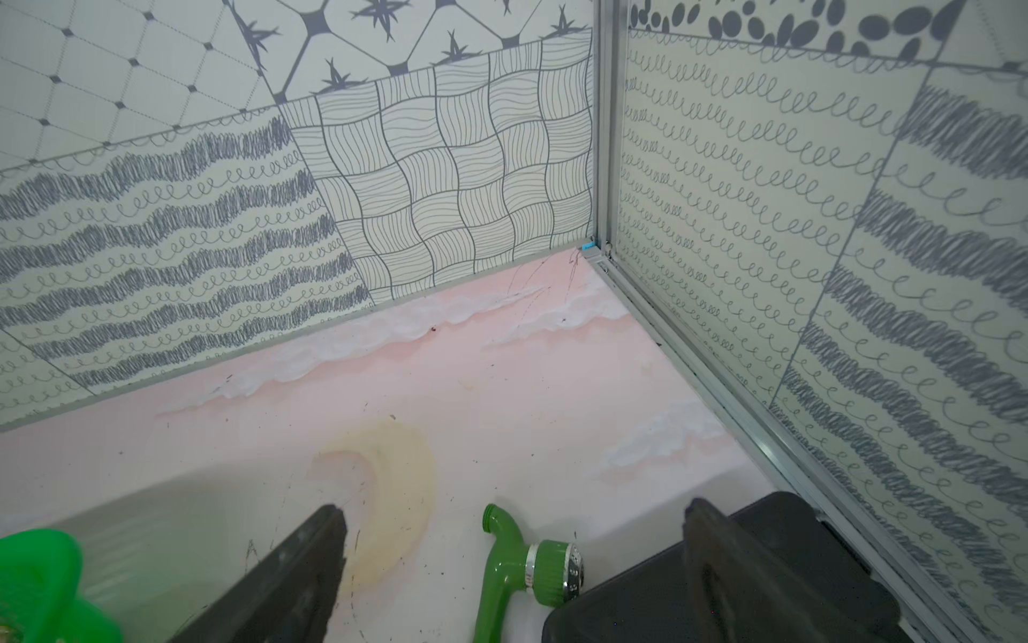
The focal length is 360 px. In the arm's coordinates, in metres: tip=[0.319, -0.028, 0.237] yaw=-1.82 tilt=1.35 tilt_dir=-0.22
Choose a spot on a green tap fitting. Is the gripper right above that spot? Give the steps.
Green tap fitting: at (540, 568)
Spot straight below the gripper: below the picture
Gap right in the picture ≈ -0.009 m
Gap up in the picture ≈ 0.048 m
Picture right, in the arm's axes = (cos(yaw), sin(yaw)) = (cos(-1.82), sin(-1.82)) = (-0.247, -0.969)
Picture up, in the arm's axes = (-sin(yaw), cos(yaw)) = (0.969, -0.247)
Move = gap right * picture right + gap up * picture up = -0.009 * (-0.247, -0.969) + 0.048 * (0.969, -0.247) = (0.049, -0.003) m
New position = tip + move = (0.319, -0.028) + (0.049, -0.003) = (0.368, -0.031) m
Distance to move = sqrt(0.049^2 + (-0.003)^2) = 0.049 m
Lined up (within 0.02 m)? 0.049 >= 0.02, so no
